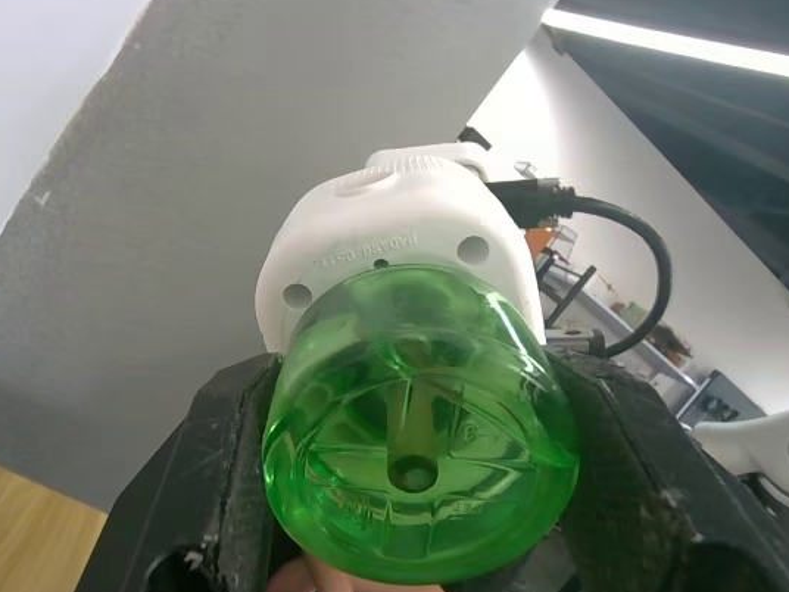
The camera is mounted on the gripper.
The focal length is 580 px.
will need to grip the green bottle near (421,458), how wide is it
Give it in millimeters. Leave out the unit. 42
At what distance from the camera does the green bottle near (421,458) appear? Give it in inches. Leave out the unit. 3.2
